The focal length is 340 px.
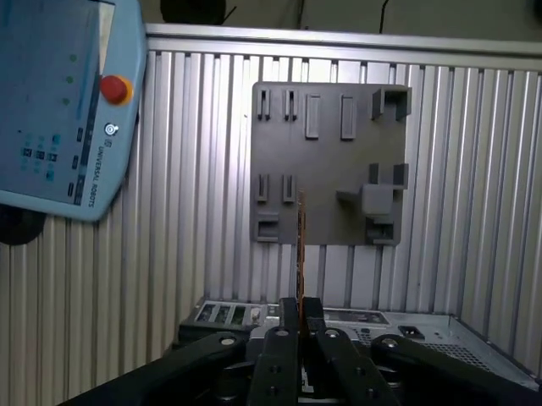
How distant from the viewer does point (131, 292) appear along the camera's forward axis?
469 mm

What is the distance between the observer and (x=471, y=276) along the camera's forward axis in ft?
1.52

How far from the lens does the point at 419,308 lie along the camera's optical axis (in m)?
0.47

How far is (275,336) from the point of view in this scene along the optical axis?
0.381 ft

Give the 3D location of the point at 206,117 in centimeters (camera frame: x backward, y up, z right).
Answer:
(-45.5, 12.2, -8.9)

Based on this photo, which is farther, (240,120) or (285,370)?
(240,120)

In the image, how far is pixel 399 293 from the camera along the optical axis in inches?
18.38

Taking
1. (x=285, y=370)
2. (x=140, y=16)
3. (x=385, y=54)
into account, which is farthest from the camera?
(x=385, y=54)

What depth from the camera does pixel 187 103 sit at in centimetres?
45.6

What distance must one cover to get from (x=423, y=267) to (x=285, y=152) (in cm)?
24.9

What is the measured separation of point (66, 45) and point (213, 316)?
0.39 meters

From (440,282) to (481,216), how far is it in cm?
10.7

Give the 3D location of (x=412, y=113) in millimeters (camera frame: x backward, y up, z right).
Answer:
(-451, 126, 191)

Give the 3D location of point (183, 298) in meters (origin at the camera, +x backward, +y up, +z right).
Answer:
(-0.469, -0.129, -0.124)

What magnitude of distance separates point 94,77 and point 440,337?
1.803 feet

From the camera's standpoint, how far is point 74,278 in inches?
18.46

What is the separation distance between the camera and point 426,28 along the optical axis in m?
1.25

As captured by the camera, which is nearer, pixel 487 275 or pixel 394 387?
pixel 394 387

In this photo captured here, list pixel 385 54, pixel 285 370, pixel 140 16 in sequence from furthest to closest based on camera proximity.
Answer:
pixel 385 54, pixel 140 16, pixel 285 370

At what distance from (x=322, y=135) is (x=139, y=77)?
0.25m

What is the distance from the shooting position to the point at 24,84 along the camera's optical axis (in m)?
0.42

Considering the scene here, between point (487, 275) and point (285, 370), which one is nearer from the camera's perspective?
point (285, 370)

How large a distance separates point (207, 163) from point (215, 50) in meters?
0.15
